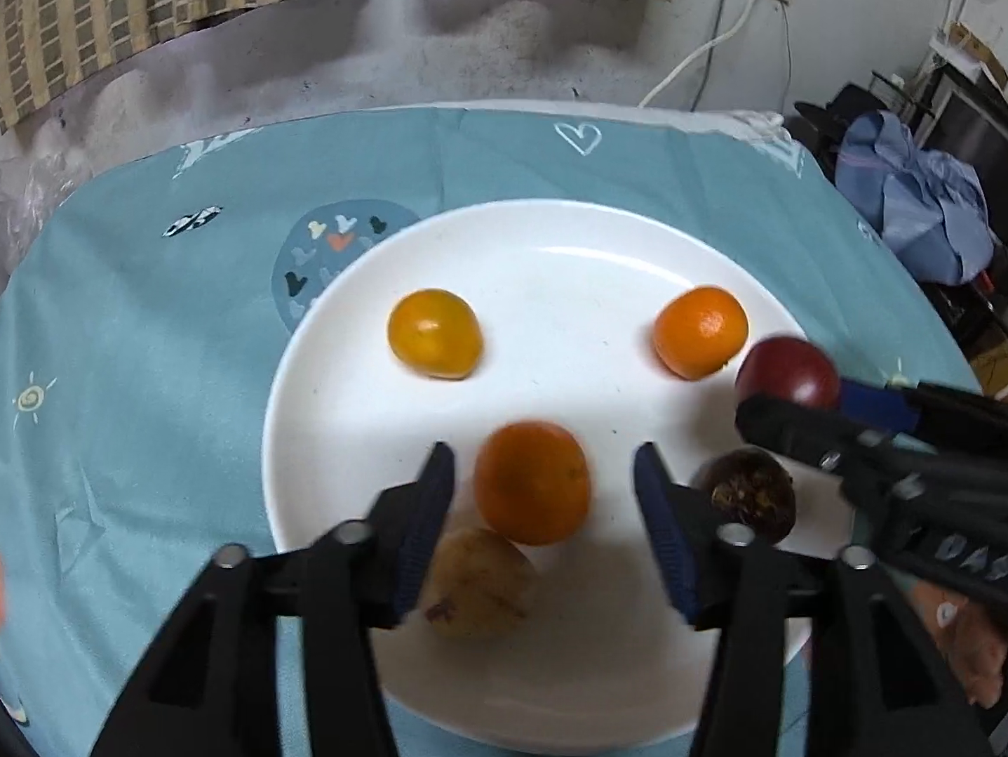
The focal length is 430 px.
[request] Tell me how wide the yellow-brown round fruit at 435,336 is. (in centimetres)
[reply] Around 4.2 cm.
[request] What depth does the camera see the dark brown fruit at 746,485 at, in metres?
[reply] Around 0.150 m.
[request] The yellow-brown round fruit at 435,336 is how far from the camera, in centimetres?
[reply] Around 16.9 cm.
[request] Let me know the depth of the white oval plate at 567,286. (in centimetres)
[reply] Around 23.2 cm.
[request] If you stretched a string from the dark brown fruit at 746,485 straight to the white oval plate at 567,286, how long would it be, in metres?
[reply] Around 0.137 m.
